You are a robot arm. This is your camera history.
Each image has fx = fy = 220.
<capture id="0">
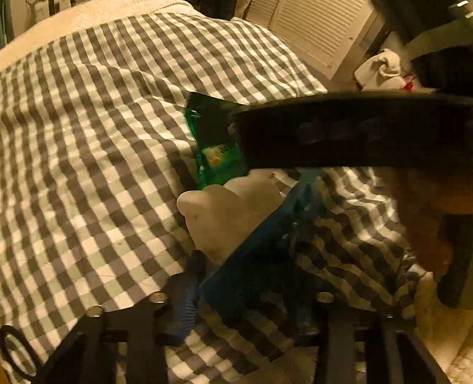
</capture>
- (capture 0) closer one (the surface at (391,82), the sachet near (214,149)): the sachet near (214,149)
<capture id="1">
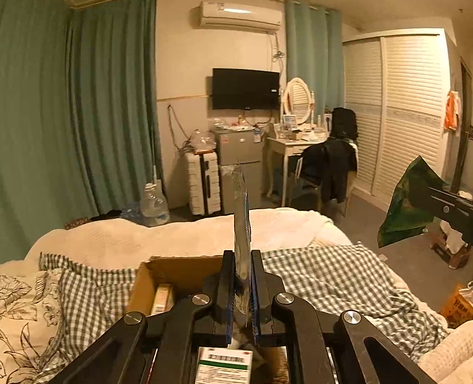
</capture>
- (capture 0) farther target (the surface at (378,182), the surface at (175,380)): the surface at (378,182)
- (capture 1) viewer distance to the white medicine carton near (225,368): 239 mm
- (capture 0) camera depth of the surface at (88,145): 142 mm
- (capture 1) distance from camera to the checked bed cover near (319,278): 517 mm
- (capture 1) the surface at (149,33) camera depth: 1632 mm
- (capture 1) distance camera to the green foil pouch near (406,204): 123 mm
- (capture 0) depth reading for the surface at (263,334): 113 mm
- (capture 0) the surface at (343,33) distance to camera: 1325 mm
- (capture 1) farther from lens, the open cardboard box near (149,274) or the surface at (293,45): the surface at (293,45)
